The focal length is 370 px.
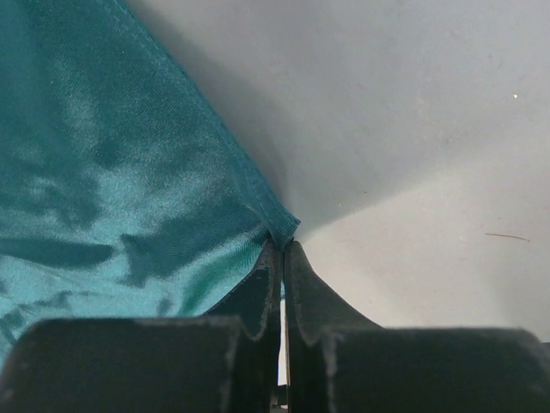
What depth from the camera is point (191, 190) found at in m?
0.140

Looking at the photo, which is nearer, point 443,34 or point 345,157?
point 443,34

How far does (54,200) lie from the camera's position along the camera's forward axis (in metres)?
0.158

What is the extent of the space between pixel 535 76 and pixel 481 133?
1.9 centimetres

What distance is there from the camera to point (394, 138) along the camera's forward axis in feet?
0.369

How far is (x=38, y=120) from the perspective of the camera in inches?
5.10

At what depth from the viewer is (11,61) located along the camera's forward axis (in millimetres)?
117

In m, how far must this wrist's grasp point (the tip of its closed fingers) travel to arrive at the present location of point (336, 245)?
0.021

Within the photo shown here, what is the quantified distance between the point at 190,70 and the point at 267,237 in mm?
70

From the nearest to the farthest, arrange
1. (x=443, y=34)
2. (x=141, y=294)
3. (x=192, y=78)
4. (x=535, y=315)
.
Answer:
(x=443, y=34) → (x=192, y=78) → (x=535, y=315) → (x=141, y=294)

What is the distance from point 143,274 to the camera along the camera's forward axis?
0.182 metres

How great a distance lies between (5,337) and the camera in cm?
26.9

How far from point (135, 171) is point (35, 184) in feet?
0.161

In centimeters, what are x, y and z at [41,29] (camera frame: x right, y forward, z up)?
(-6.6, 10.7, 5.0)

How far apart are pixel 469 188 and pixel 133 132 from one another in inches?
4.48

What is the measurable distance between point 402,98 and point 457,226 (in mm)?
55

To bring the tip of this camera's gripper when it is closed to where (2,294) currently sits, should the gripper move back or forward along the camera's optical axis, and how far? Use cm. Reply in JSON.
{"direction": "forward", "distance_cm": 7.6}

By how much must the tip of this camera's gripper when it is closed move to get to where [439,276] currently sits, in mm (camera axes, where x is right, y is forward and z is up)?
(64, 1, -12)

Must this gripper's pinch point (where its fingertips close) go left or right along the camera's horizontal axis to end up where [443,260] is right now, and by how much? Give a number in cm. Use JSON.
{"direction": "right", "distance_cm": 6.3}

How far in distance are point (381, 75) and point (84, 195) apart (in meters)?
0.122

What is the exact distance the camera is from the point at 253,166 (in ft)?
0.423

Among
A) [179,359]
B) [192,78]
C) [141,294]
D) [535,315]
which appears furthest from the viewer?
[141,294]

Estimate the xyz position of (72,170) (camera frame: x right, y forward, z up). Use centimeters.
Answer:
(-7.7, 14.3, 1.4)

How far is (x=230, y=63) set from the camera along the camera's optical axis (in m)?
0.107

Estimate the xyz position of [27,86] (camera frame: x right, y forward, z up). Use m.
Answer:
(-0.080, 0.121, 0.039)

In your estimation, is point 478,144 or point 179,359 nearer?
point 179,359

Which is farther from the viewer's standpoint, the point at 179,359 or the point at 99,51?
the point at 99,51
